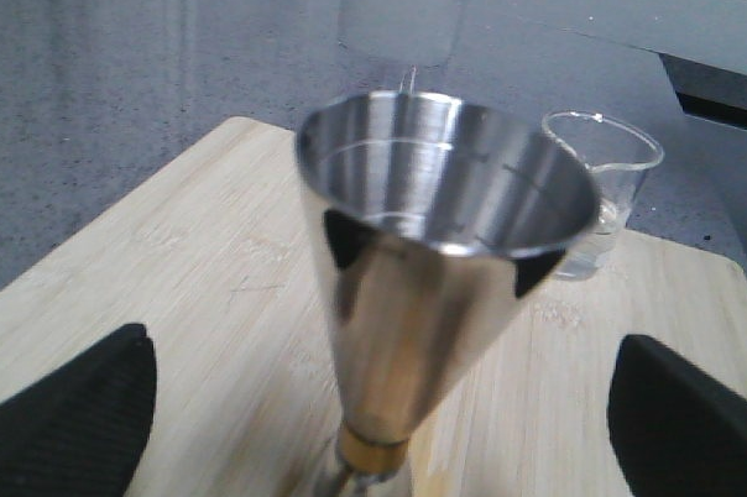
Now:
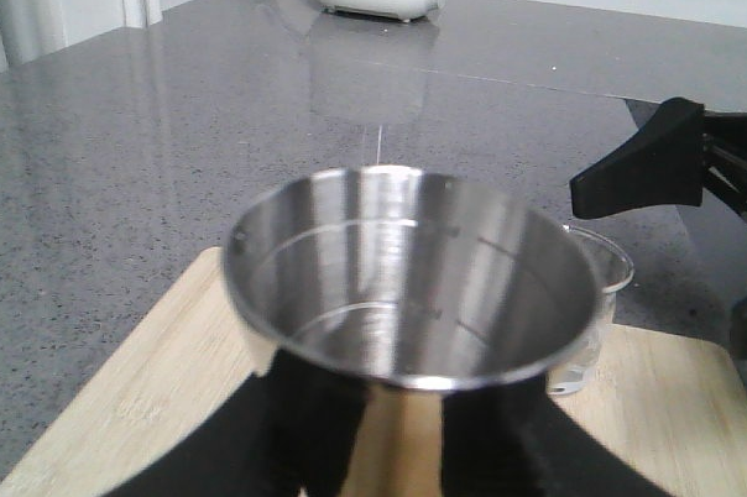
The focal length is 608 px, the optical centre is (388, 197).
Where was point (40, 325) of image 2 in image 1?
[63, 165]
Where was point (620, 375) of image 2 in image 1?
[631, 271]
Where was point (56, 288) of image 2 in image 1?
[81, 137]
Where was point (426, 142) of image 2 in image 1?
[455, 65]
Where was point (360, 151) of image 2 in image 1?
[389, 64]
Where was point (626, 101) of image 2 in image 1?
[660, 55]
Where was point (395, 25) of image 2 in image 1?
out of view
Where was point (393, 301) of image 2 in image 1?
moved
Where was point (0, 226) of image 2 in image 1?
[29, 79]
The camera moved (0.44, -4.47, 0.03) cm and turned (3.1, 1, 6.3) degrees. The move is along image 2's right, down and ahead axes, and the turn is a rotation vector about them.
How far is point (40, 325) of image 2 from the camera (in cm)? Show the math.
In image 1: (63, 165)
Lens distortion: small
With the camera's turn undone = (63, 165) rotated by (-3.1, -1, -6.3) degrees = (49, 234)
Shift in y = 234 - 325 = -91 px
Pixels from centre = 234 - 197 = 37 px
Depth = (focal length * move down - pixels from centre * move ahead) / shift = (608 * (-4.47) - 37 * 0.03) / (-91) = (-2717.76 - 1.11) / (-91) = -2718.87 / (-91) = 29.9 cm
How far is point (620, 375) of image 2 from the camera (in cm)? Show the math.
In image 1: (631, 271)
Lens distortion: small
With the camera's turn undone = (631, 271) rotated by (-3.1, -1, -6.3) degrees = (629, 277)
Shift in y = 277 - 375 = -98 px
Pixels from centre = 277 - 197 = 80 px
Depth = (focal length * move down - pixels from centre * move ahead) / shift = (608 * (-4.47) - 80 * 0.03) / (-98) = (-2717.76 - 2.4) / (-98) = -2720.16 / (-98) = 27.8 cm
